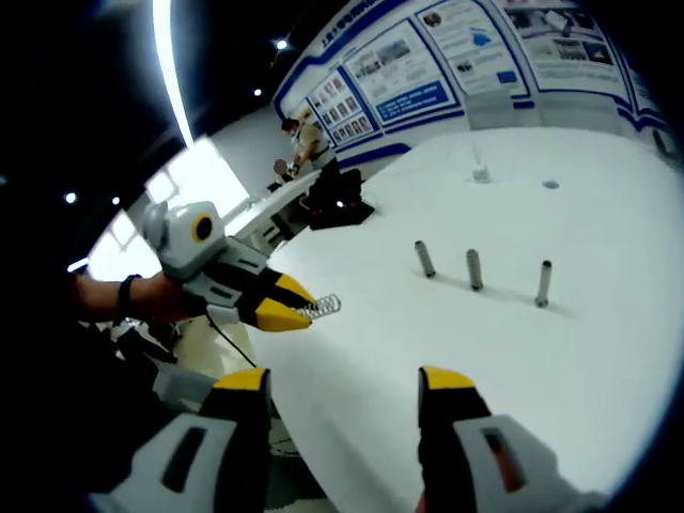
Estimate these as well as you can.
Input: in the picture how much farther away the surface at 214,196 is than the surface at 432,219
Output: Depth difference is 10.5 feet.
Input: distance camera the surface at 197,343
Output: Around 7.7 feet.
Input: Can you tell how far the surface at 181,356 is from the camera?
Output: It's roughly 7.6 feet from the lens.
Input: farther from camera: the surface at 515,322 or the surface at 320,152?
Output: The surface at 320,152 sits farther back.
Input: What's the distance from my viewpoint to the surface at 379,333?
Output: About 0.9 feet from the camera.
